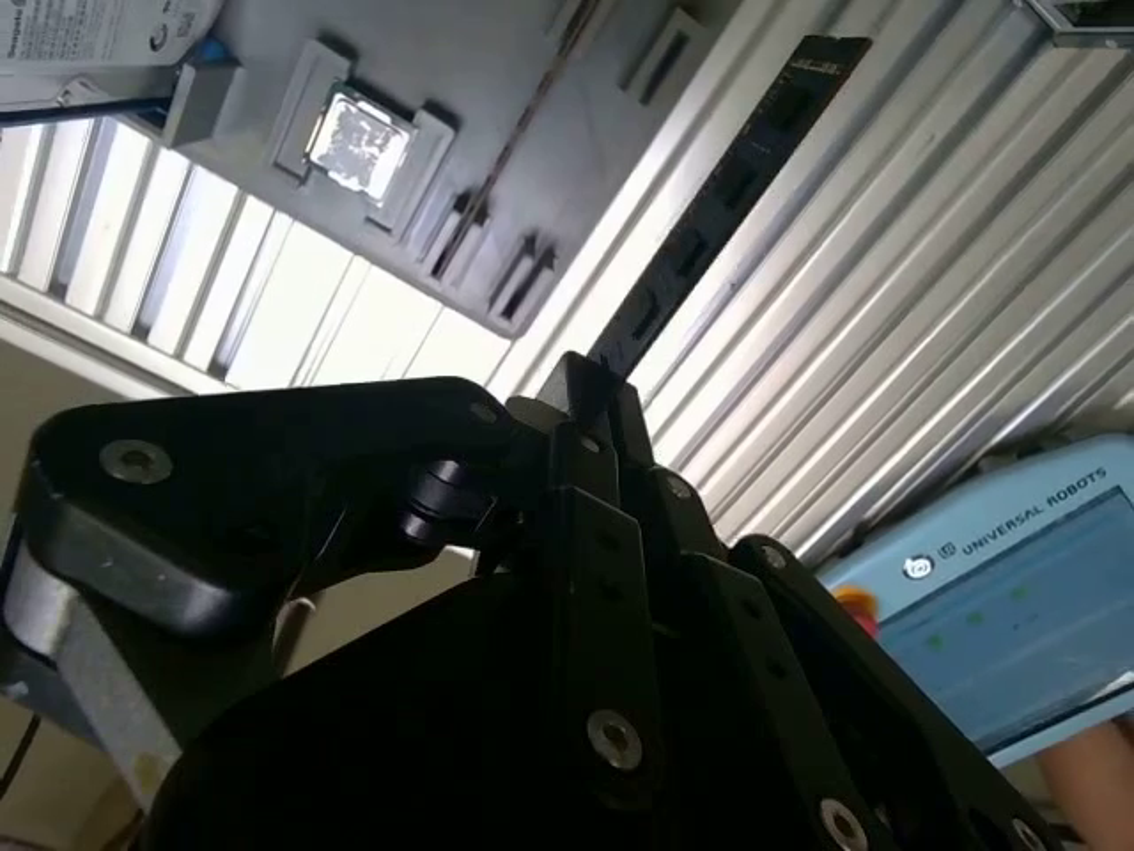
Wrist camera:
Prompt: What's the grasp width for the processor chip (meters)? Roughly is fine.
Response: Looks like 0.03 m.

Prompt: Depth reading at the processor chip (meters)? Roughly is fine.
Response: About 0.29 m from the camera.

